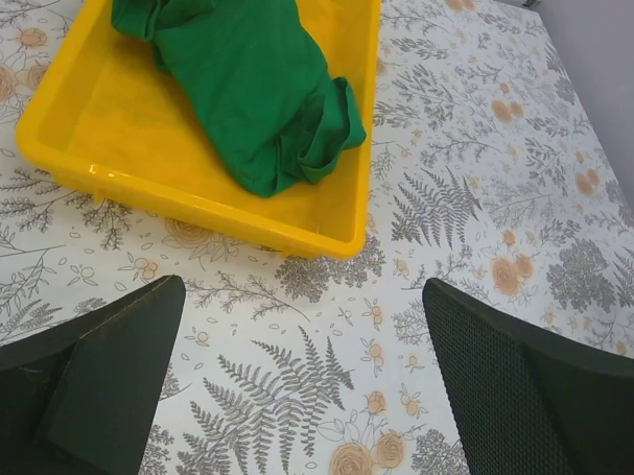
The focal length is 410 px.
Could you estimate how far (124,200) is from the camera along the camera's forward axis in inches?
11.75

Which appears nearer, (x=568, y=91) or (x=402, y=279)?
(x=402, y=279)

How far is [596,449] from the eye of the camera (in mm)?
64

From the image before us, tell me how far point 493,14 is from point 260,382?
0.714 metres

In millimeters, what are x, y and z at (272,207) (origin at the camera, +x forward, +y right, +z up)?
(371, -41, 27)

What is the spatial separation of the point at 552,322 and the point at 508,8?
0.564 metres

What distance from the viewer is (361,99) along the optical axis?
15.27 inches

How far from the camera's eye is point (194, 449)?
0.279 metres

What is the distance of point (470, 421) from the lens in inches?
4.29

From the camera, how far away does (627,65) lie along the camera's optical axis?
2.320ft

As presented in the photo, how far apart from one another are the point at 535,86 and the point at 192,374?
0.689m

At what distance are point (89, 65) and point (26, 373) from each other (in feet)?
1.011

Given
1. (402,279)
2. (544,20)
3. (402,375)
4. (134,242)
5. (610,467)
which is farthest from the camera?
(544,20)

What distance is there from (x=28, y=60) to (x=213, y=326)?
258 millimetres

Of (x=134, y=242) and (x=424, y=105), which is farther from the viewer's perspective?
(x=424, y=105)

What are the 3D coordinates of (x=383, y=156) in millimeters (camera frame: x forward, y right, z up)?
(461, 75, 91)

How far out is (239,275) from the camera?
337mm

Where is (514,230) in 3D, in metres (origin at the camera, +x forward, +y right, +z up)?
(0.527, 0.251, 0.009)

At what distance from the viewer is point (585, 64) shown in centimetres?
75.8

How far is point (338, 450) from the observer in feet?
1.069

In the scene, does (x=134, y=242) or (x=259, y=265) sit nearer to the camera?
(x=134, y=242)

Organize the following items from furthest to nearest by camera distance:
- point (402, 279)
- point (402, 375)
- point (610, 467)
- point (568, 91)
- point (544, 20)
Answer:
point (544, 20), point (568, 91), point (402, 279), point (402, 375), point (610, 467)

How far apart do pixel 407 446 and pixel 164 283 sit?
0.306 meters
